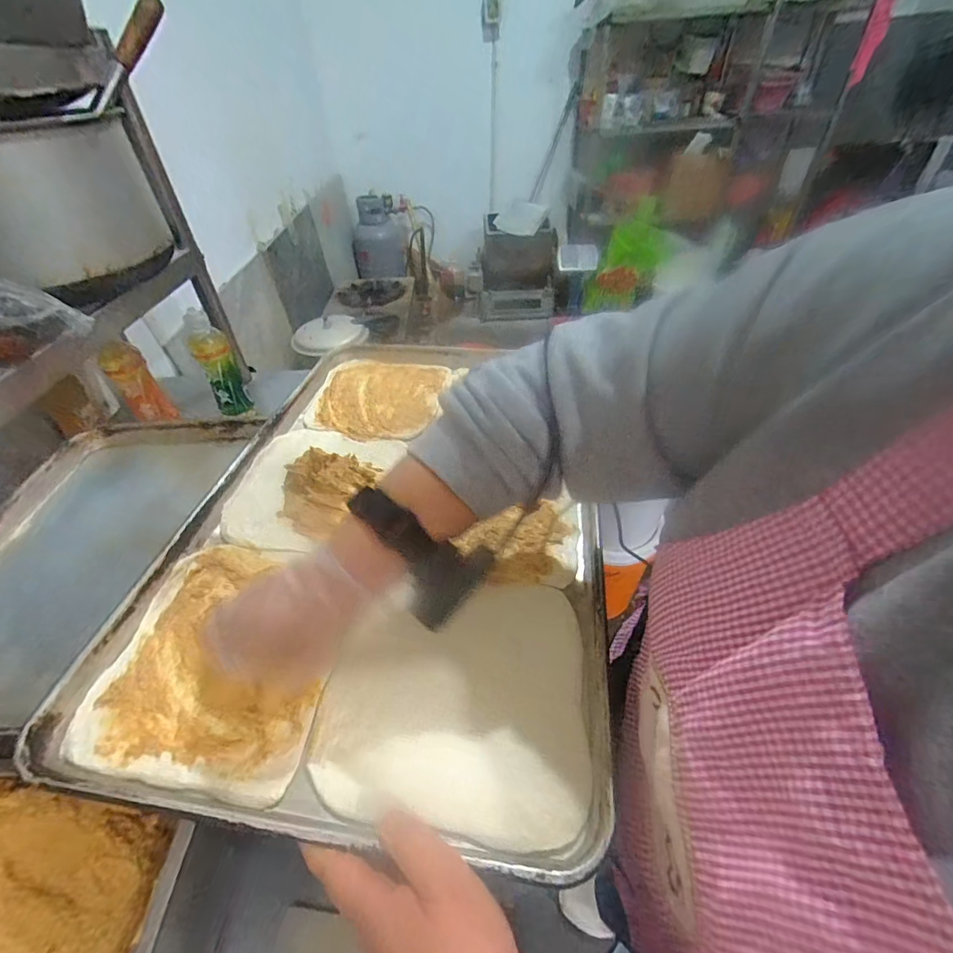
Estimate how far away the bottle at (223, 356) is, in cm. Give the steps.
Opposite edges: (191, 308), (244, 414)
Physical size: about 23.3 cm
Size in the image = sqrt((244 - 191)^2 + (414 - 308)^2) = 119 px
Focal length: about 450 px
Depth = focal length * physical size / size in the image = 450 * 23.3 / 119 = 88.1 cm
